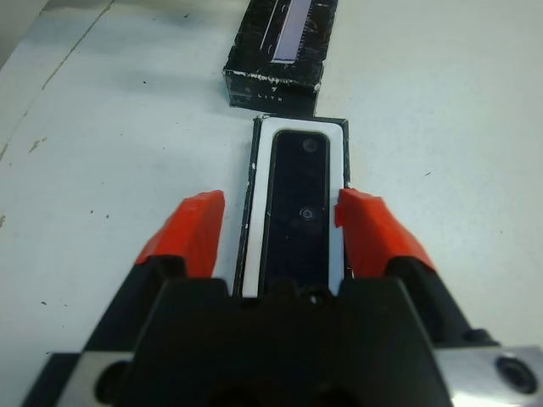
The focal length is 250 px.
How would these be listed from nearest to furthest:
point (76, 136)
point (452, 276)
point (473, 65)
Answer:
point (452, 276) → point (76, 136) → point (473, 65)

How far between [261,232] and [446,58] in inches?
7.24

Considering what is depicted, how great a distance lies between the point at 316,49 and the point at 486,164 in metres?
0.120

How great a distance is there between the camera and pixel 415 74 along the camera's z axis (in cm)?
17.0

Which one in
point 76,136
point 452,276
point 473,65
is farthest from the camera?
point 473,65

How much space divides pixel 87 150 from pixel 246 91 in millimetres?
98

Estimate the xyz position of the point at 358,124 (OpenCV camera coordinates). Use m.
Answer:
(0.048, -0.059, 0.156)

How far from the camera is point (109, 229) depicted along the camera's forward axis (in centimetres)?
13.1

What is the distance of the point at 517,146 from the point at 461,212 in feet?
0.211

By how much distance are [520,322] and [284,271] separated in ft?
0.395

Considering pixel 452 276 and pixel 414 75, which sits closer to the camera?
pixel 452 276

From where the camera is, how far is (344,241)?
0.109m

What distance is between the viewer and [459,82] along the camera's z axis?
16.9 centimetres

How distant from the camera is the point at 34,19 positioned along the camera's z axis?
18.1 cm

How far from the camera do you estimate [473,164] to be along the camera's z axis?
0.489 ft

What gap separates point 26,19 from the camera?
18.1 cm

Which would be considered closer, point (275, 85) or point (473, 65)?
point (275, 85)

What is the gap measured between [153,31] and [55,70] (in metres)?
0.070

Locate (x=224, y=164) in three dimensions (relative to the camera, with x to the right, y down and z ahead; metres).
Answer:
(-0.032, -0.032, 0.145)

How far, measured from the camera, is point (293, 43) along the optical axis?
142mm

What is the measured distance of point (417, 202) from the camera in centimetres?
14.0

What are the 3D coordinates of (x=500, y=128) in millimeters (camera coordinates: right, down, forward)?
(139, -58, 157)

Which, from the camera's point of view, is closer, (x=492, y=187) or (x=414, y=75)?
(x=492, y=187)
